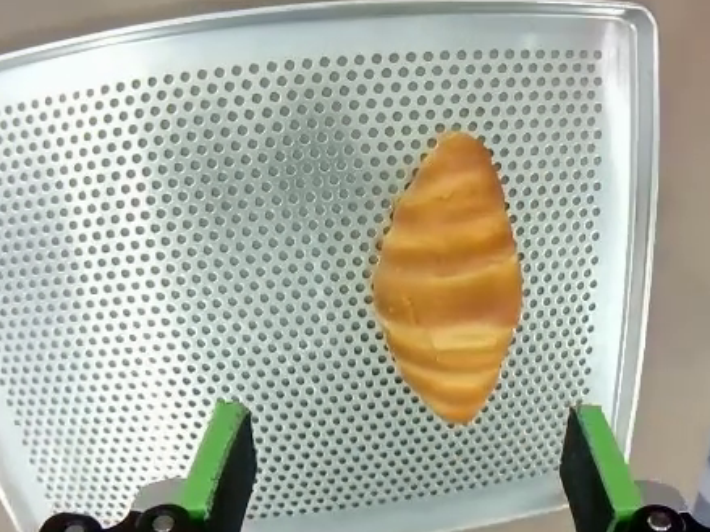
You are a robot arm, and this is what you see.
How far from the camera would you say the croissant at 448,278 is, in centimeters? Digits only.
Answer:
25.1
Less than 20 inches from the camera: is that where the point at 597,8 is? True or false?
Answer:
true
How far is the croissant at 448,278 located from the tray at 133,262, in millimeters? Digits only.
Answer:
156
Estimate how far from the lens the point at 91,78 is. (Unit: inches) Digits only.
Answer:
10.0
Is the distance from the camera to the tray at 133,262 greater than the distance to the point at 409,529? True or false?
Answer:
false
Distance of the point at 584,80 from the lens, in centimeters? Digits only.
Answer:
27.5
